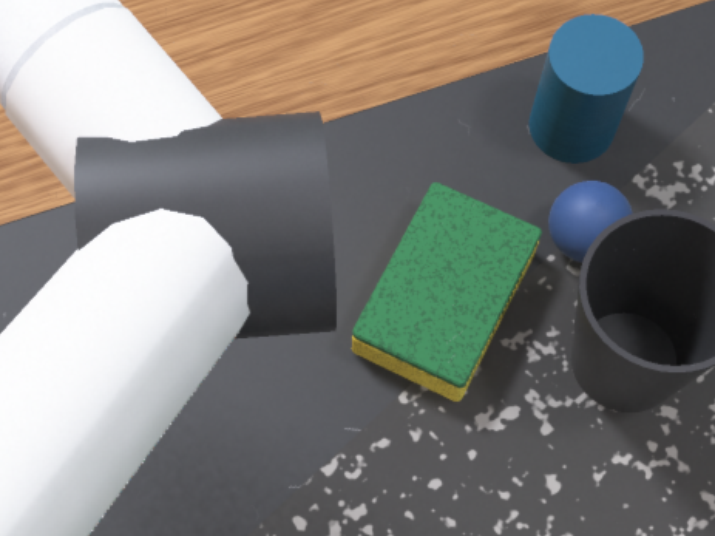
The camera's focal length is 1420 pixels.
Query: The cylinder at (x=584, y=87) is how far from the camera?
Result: 72.1 centimeters.
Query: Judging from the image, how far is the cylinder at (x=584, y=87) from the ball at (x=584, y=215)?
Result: 6.4 centimeters.
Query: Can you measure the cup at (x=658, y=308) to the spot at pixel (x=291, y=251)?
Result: 37.4 centimeters.
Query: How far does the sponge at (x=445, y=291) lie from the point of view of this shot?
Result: 72.3 centimeters.
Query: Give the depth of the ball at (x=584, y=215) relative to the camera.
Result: 72.8 centimeters.
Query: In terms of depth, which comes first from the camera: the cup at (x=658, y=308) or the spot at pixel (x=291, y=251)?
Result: The spot at pixel (x=291, y=251).
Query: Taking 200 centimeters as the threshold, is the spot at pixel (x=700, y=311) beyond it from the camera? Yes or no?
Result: No.
